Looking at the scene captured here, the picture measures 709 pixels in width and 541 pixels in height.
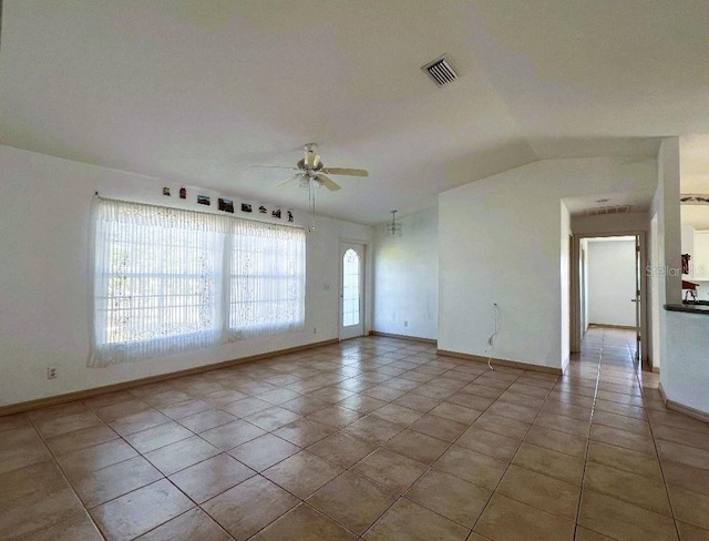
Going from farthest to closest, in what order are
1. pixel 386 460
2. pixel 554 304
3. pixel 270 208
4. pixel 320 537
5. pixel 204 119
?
pixel 270 208
pixel 554 304
pixel 204 119
pixel 386 460
pixel 320 537

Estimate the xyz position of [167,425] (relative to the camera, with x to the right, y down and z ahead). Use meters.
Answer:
(-1.70, 1.41, 3.15)

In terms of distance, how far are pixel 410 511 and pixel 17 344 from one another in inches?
155

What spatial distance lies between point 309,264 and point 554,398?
14.3ft

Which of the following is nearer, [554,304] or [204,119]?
[204,119]

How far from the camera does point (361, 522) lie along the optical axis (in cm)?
192

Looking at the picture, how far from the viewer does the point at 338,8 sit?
6.94 feet

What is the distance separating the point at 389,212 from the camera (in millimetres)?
6938

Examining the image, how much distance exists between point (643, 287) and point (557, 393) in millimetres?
2975

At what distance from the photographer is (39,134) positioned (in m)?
3.18

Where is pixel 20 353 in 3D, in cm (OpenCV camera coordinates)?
(-330, 81, 341)

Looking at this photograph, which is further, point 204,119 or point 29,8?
point 204,119

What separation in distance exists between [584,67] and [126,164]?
454 centimetres

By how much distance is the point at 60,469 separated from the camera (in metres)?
2.43

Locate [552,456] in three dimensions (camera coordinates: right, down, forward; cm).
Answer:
(150, 141, 263)

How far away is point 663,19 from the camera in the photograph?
6.96ft

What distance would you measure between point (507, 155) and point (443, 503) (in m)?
4.21

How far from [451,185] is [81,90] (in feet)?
15.8

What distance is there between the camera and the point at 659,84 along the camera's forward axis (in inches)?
108

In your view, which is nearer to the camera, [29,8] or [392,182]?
[29,8]

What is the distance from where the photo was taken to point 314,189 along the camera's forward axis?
17.1ft

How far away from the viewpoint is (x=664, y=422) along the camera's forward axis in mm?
3230

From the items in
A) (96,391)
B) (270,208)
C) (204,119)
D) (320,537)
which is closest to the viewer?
(320,537)
